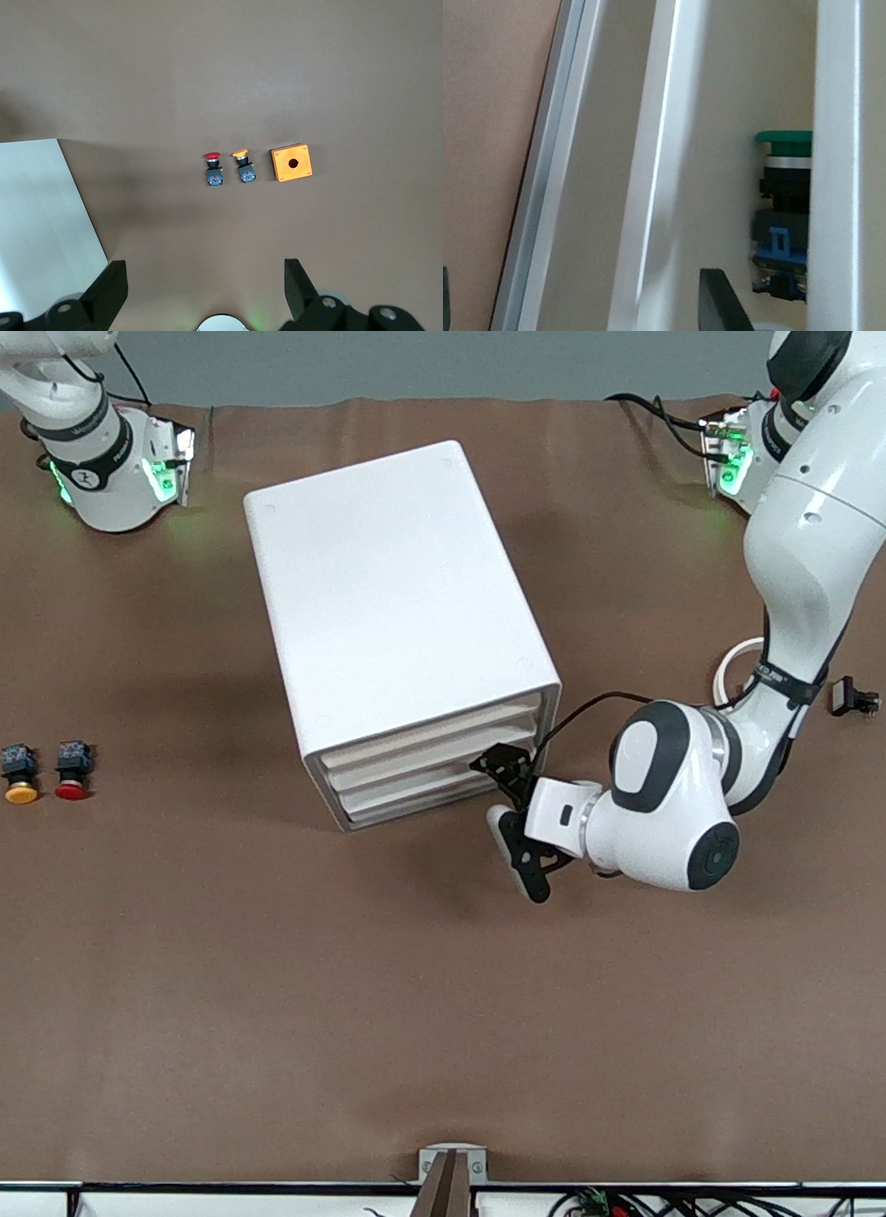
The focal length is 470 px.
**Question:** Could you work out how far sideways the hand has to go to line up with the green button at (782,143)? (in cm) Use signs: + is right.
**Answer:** +9.5

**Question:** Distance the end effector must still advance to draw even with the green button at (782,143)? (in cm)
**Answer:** 6.1

